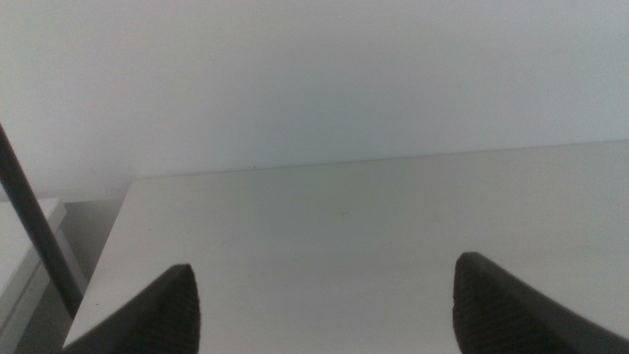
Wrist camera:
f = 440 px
lateral gap from the gripper to the dark rod at pixel <16, 185>: left 25.7 cm
remaining stroke from the fingertips to the dark rod at pixel <16, 185>: 25.4 cm
